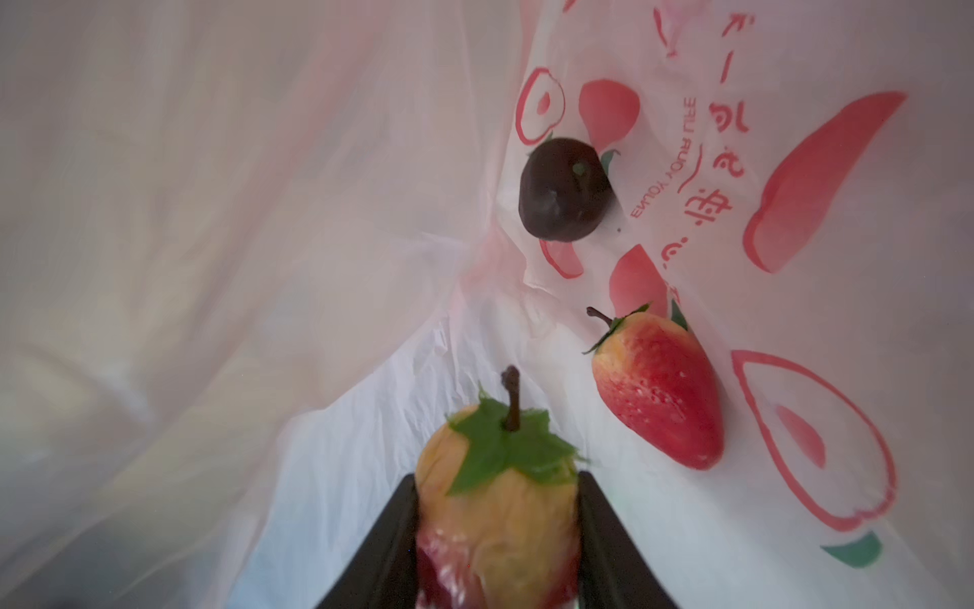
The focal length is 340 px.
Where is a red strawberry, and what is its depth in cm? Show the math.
Location: (651, 366)
Edges: (600, 395), (714, 379)
Size in the image = √((714 - 600)² + (395 - 379)²) = 115 px
True size ≈ 5.6 cm
Depth = focal length · true size / size in the image = 340 · 5.6 / 115 = 16.6 cm
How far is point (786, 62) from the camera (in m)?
0.12
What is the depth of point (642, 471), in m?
0.23
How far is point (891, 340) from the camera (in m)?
0.11
